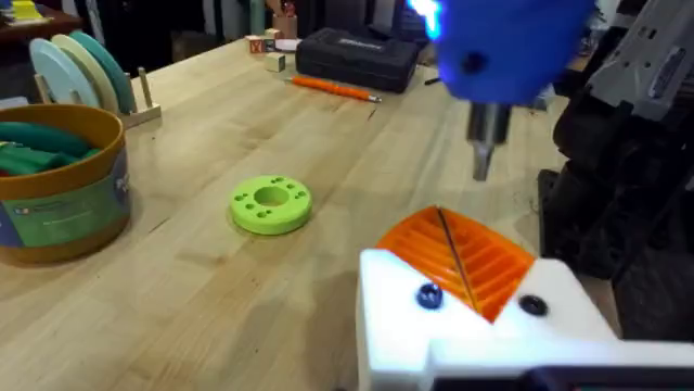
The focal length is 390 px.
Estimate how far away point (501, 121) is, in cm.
10.7
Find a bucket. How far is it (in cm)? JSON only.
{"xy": [64, 185], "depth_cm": 31.0}
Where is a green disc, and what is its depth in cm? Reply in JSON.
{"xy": [272, 204], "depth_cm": 44.7}
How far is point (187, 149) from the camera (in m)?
0.534
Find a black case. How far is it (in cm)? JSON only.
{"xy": [358, 59], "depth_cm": 75.9}
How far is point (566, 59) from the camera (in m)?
0.097
